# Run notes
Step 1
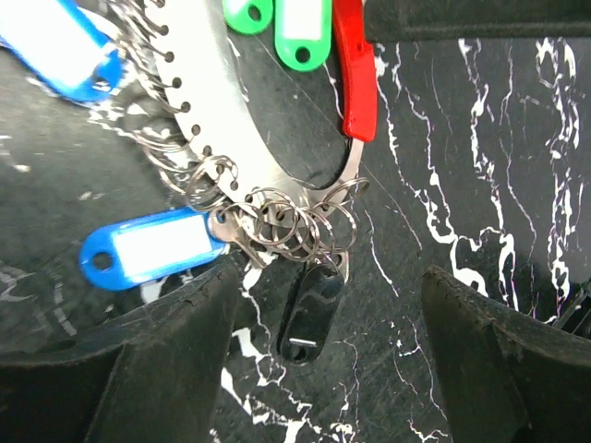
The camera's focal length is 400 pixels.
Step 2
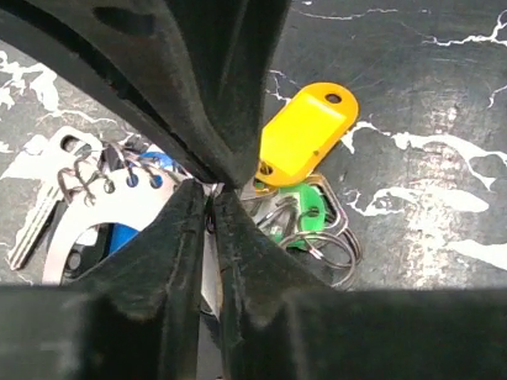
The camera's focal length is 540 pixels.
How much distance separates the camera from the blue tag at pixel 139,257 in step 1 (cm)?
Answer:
13.6 cm
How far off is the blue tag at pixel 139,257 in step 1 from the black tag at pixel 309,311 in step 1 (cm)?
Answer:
7.5 cm
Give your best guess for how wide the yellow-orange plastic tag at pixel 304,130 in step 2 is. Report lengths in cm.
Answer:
2.1 cm
